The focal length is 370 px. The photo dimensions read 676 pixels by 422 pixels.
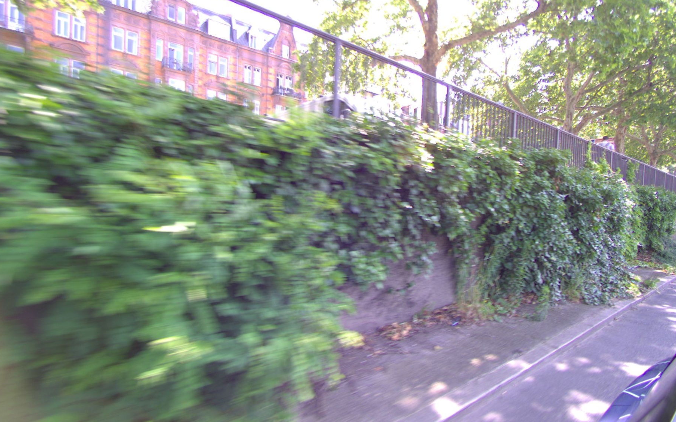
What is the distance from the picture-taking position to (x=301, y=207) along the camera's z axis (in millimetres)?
2586

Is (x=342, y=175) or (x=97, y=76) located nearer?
(x=97, y=76)

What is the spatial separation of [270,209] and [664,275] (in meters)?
10.1

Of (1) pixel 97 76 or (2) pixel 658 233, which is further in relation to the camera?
(2) pixel 658 233

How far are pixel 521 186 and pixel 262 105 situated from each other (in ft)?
13.0

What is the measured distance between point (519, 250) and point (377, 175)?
3275mm

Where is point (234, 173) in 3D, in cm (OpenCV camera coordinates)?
(-65, -23, 233)

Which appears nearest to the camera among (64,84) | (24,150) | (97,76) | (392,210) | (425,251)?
(24,150)

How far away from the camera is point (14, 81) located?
1.88 metres

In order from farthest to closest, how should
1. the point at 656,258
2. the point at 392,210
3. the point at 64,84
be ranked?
the point at 656,258
the point at 392,210
the point at 64,84

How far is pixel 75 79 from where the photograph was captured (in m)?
2.08

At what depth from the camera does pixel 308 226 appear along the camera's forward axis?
2399 mm

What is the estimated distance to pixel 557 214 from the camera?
16.8ft

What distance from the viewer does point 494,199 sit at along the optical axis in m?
4.54

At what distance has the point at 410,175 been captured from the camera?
352 cm

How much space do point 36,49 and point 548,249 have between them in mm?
6112

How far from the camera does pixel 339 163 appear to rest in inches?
115

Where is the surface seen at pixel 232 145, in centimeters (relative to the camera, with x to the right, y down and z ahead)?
(-70, -42, 244)

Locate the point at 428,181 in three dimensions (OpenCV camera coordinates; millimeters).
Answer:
(882, -275, 3622)

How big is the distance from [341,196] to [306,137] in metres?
0.52

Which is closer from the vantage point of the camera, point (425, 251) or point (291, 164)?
point (291, 164)

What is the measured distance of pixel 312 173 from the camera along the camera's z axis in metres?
2.68

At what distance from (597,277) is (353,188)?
560 centimetres
